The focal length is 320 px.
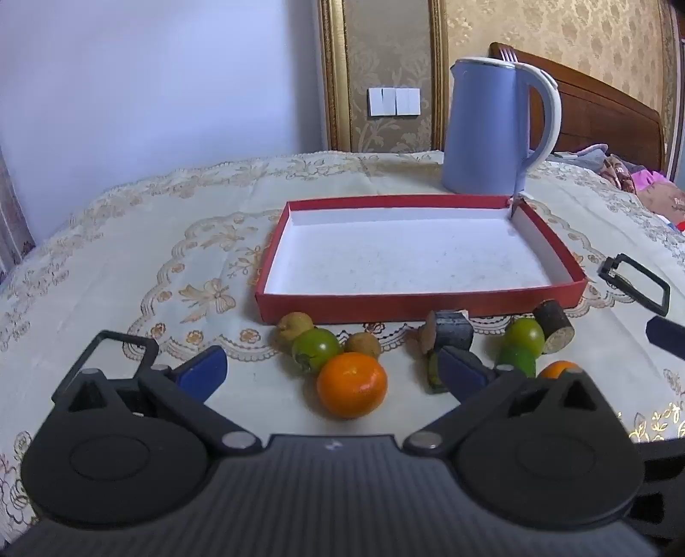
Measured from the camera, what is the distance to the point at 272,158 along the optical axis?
71.3 cm

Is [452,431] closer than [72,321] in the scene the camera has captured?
Yes

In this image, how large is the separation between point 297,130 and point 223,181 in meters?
0.477

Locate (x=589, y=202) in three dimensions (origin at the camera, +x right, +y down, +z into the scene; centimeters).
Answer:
(51.5, -13.7, 47.3)

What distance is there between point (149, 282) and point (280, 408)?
0.792 ft

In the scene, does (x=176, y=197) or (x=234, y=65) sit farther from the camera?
(x=234, y=65)

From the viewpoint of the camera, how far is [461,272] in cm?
31.9

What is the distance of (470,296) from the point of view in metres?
0.245

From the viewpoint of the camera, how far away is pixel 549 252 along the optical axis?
0.315 meters

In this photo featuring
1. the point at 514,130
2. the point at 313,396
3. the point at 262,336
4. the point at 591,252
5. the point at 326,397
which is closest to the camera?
the point at 326,397

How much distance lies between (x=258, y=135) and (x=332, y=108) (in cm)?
25.9

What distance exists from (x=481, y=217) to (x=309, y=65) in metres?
0.781

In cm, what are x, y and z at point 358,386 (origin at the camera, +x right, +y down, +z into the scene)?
(1.6, 7.2, 18.8)

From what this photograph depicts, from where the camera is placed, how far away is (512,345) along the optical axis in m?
0.206

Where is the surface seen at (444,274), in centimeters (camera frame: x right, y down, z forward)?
(11.6, 0.4, 31.8)

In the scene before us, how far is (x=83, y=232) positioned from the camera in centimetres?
49.0

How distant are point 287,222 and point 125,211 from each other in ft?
1.290

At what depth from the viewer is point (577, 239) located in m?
0.363

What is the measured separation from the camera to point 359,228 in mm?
403

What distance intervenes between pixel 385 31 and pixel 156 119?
0.767 metres

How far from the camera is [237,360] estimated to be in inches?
9.58

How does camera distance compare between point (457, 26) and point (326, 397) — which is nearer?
point (326, 397)

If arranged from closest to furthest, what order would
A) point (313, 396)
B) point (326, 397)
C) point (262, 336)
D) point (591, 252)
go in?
point (326, 397), point (313, 396), point (262, 336), point (591, 252)
